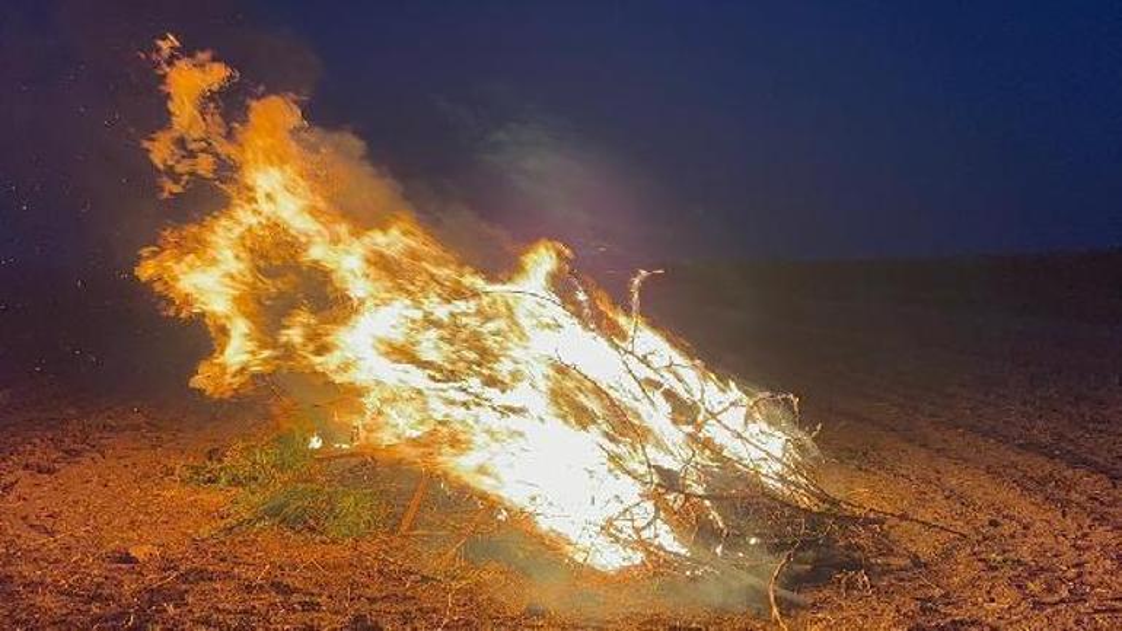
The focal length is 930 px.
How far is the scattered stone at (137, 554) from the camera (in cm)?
554.3
